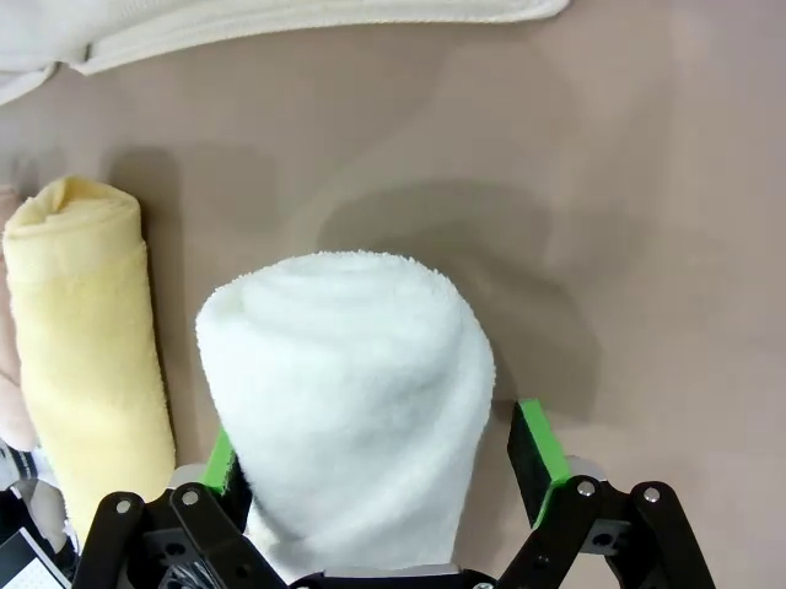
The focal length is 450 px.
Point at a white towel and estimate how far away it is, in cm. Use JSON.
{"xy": [350, 393], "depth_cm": 9.3}
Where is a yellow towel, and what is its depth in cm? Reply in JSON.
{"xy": [86, 333], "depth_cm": 17.2}
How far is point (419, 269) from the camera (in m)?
0.113
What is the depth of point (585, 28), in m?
0.112
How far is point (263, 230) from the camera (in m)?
0.178
